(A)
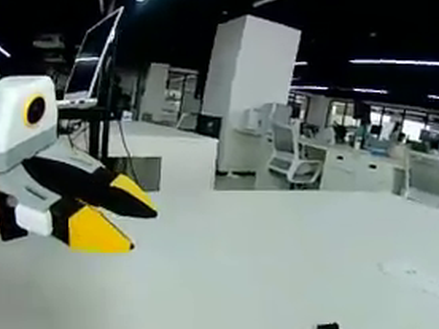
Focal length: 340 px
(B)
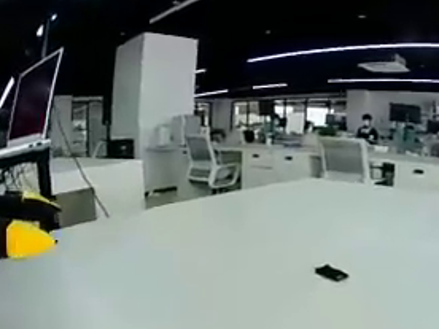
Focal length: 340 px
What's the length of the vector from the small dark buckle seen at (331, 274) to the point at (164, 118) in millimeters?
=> The small dark buckle seen at (331, 274) and the point at (164, 118) sit about 4820 mm from each other.
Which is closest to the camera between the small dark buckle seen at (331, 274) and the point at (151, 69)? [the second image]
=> In the depth comparison of the small dark buckle seen at (331, 274) and the point at (151, 69), the closer one is the small dark buckle seen at (331, 274).
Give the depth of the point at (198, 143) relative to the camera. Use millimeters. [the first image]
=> The point at (198, 143) lies at roughly 2291 mm from the camera.
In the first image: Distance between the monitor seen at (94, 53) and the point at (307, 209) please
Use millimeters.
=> The distance from the monitor seen at (94, 53) to the point at (307, 209) is 726 mm.
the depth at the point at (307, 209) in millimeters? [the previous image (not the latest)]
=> Judging by eye, the point at (307, 209) is 724 mm from the camera.
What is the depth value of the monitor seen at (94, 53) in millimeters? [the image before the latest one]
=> The camera is separated from the monitor seen at (94, 53) by 885 mm.
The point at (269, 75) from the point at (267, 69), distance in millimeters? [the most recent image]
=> Taking depth into account, the point at (269, 75) and the point at (267, 69) are 114 mm apart.
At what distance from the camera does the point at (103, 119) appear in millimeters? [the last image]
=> The point at (103, 119) has a depth from the camera of 5489 mm.
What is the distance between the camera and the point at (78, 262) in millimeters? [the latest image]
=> The point at (78, 262) is at a depth of 479 mm.
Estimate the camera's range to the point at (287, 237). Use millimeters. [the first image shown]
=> The camera is separated from the point at (287, 237) by 522 mm.
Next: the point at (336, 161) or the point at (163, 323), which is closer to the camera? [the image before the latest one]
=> The nearer to the camera, of the point at (336, 161) and the point at (163, 323), is the point at (163, 323).
